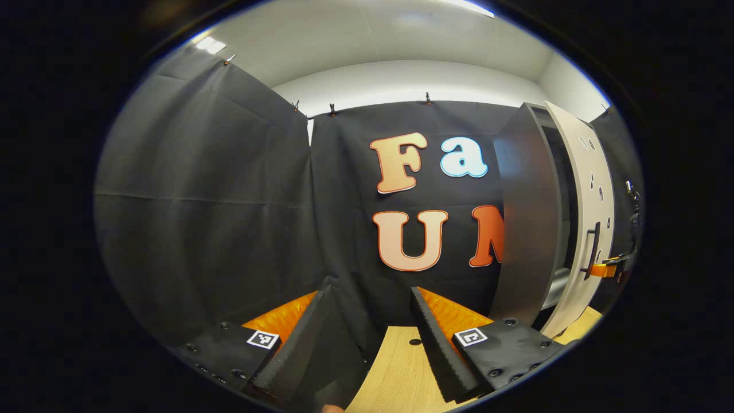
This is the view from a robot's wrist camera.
how much further is the surface at 348,109 than the surface at 445,193 from the cam
A) 383 mm B) 840 mm C) 1844 mm D) 175 mm
D
how much further is the surface at 340,188 than the surface at 241,262 from the cam
A) 1901 mm B) 490 mm C) 965 mm
B
how much further is the surface at 457,110 than the surface at 491,302 from the cam
A) 342 mm B) 158 mm
B
